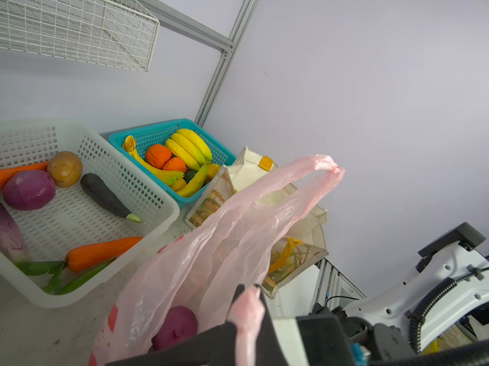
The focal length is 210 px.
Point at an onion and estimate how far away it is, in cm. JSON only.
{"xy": [30, 190], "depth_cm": 37.5}
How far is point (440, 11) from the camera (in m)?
0.510
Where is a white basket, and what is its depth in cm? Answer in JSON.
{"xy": [71, 223], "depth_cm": 42.6}
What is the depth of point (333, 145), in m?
0.694
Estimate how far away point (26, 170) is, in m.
0.395
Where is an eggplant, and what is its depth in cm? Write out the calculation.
Pixel: (94, 187)
Edges: (83, 175), (126, 218)
Size in the image = sqrt((126 - 83)^2 + (218 - 175)^2) = 61 px
True size ≈ 13.2 cm
Distance = focal length * true size / size in the image = 210 * 13.2 / 61 = 45.4 cm
